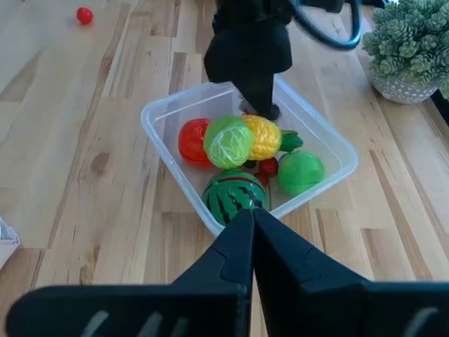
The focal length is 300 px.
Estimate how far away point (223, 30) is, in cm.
26.2
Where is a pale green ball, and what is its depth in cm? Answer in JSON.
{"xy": [230, 143], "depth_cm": 28.4}
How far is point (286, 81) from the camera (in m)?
0.499
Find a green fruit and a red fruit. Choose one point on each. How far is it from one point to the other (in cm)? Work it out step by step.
Green fruit: at (301, 172), depth ~ 32.3 cm
Red fruit: at (194, 141), depth ~ 34.1 cm
Gap in the image plane ~ 12.1 cm
Depth gap = 34.1 - 32.3 = 1.8 cm
Distance = sqrt(gap in the image plane**2 + depth gap**2) = sqrt(12.1**2 + 1.8**2) = 12.2 cm
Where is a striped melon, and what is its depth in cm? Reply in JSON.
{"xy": [235, 197], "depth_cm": 27.2}
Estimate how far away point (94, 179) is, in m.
0.346
